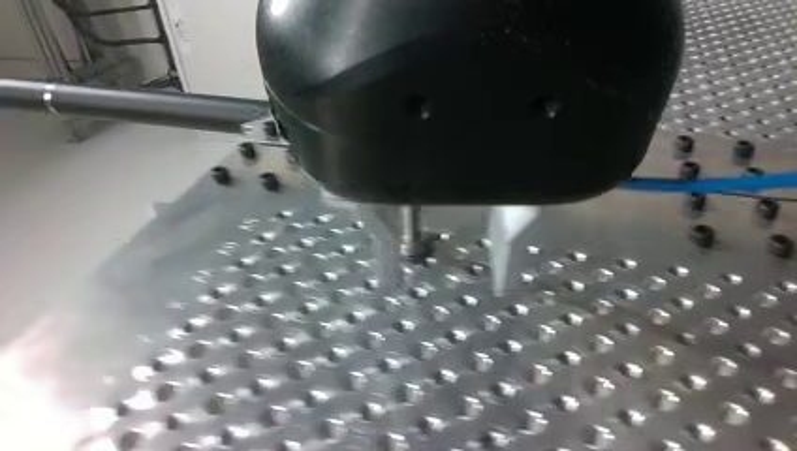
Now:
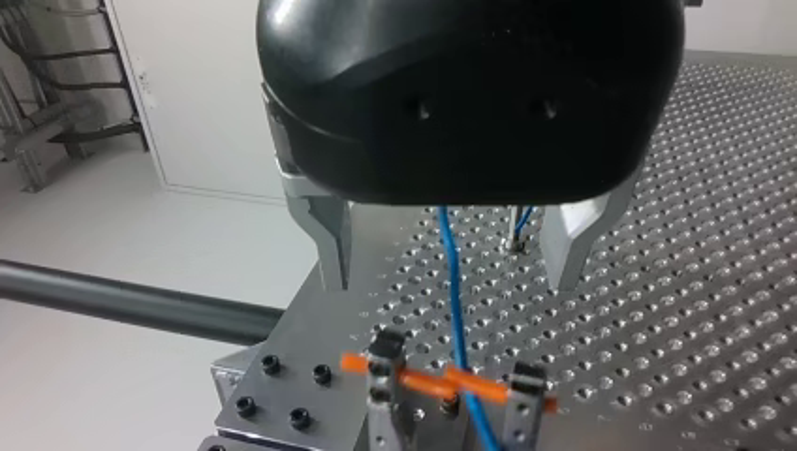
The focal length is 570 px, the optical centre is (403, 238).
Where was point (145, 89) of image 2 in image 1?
[181, 37]
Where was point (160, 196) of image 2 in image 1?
[196, 144]
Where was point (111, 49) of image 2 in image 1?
[149, 5]
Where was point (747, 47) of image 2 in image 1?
out of view
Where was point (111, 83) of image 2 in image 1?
[150, 38]
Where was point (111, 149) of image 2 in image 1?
hidden
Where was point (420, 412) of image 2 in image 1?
hidden
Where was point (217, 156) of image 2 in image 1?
hidden
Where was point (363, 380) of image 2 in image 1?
hidden
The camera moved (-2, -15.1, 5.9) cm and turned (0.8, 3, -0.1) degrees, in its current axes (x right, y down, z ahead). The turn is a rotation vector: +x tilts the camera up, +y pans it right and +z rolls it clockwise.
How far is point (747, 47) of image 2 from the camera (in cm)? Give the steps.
Same point in image 1: out of view, so can't triangulate
Depth ≈ 115.8 cm
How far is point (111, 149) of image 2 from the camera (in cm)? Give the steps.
Same point in image 1: hidden, so can't triangulate
Depth ≈ 208.1 cm
